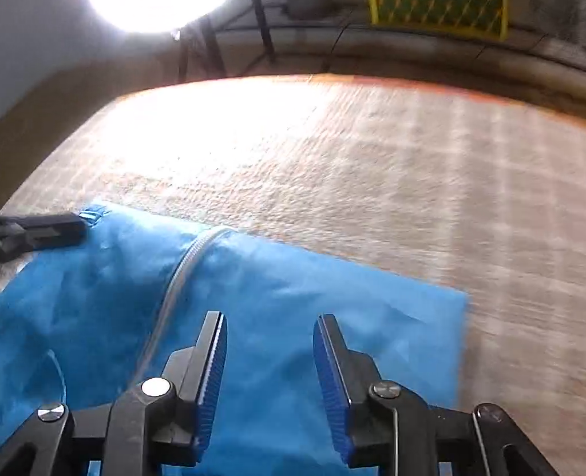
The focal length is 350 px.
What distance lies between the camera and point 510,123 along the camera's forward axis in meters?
0.310

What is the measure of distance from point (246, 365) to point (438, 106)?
0.330 m

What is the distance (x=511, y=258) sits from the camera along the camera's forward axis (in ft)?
0.709

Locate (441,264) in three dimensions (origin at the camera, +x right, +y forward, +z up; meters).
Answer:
(0.100, 0.223, -0.018)

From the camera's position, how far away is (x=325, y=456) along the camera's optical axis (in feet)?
0.410

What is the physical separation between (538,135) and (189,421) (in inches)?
15.33

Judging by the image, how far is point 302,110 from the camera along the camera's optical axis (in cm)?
36.7

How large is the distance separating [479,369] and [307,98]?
33.2 centimetres

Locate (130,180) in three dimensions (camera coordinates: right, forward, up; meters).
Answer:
(-0.166, 0.330, 0.059)

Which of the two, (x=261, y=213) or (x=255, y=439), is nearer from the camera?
(x=255, y=439)

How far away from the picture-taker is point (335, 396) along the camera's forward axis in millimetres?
79

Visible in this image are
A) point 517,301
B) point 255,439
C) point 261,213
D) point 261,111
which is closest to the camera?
point 255,439

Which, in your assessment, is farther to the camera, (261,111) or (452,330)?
(261,111)

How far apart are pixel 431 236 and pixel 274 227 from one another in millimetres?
115

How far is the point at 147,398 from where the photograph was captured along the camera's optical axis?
0.223 feet

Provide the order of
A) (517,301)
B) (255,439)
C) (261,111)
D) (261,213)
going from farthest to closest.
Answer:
1. (261,111)
2. (261,213)
3. (517,301)
4. (255,439)

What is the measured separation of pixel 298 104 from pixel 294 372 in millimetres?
308

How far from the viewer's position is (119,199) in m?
0.312

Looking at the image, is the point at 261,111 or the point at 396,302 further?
the point at 261,111

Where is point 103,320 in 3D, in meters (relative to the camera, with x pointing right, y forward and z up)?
(-0.114, 0.187, -0.051)

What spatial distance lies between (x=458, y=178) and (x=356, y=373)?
241mm

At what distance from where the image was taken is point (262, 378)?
151 millimetres

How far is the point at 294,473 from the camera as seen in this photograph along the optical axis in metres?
0.121
